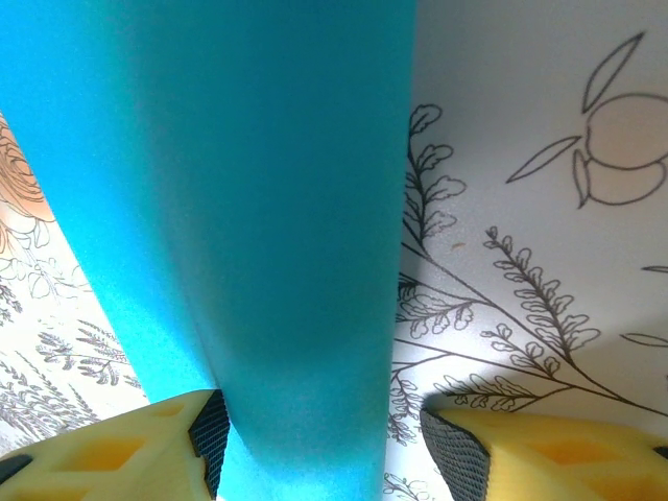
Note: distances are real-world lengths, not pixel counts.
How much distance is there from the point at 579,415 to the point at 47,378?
0.657 feet

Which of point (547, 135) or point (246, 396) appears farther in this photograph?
point (246, 396)

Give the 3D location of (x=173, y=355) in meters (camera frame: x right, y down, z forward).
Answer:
(-0.043, 0.028, 0.108)

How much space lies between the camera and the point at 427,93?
51 mm

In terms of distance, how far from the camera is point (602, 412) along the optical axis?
6.9cm

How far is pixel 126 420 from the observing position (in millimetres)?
75

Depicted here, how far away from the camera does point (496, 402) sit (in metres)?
0.078

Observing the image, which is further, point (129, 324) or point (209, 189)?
point (129, 324)

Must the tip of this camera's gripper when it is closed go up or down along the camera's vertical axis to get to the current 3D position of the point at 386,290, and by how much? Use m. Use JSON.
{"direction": "up", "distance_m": 0.029}

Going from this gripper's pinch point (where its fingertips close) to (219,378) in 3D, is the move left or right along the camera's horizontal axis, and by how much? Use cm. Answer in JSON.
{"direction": "left", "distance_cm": 2.9}

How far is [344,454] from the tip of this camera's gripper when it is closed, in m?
0.013

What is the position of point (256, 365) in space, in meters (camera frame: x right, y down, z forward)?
(-0.017, 0.024, 0.085)

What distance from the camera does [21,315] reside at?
14.6 cm

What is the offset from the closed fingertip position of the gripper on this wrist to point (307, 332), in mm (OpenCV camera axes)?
(-7, -20, -18)

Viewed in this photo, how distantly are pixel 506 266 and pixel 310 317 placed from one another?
0.034 metres

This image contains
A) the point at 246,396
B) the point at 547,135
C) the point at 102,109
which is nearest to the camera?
the point at 547,135

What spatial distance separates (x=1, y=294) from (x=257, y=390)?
0.375 ft

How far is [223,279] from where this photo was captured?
0.251 feet

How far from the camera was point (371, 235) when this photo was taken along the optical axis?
0.208 ft

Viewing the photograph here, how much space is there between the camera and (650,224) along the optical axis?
0.050 m

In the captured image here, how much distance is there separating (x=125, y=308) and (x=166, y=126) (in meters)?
0.063

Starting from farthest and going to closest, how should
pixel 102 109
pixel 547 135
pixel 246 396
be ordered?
pixel 246 396
pixel 102 109
pixel 547 135

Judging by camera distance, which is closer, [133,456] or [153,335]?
[133,456]

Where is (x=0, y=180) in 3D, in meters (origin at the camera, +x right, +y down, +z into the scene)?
(-0.084, -0.017, 0.100)

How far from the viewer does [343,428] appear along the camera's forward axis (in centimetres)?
9.0
